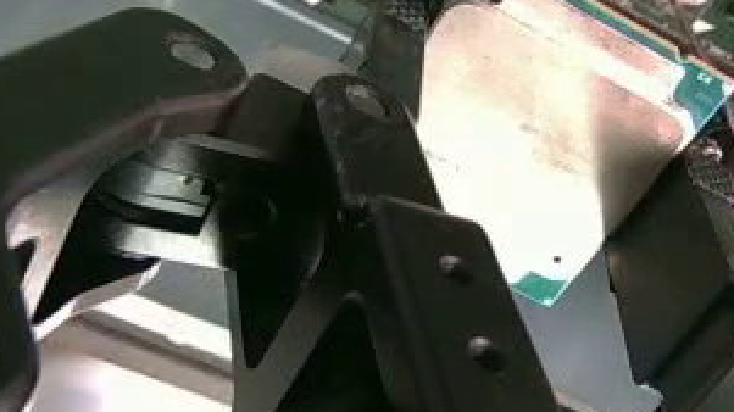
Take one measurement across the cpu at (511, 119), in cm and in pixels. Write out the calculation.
True span ≈ 4.0 cm
Edge pixels: (423, 67), (642, 197)
Apparent span = sqrt((642 - 423)^2 + (197 - 67)^2) = 255 px
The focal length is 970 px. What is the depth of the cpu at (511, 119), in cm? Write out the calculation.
Distance from the camera = focal length * true span / apparent span = 970 * 4.0 / 255 = 15.2 cm
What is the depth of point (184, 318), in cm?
18.2
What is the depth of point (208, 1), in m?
0.284
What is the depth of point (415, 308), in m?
0.082
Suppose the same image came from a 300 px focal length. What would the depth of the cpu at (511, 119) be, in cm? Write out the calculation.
Distance from the camera = focal length * true span / apparent span = 300 * 4.0 / 255 = 4.7 cm
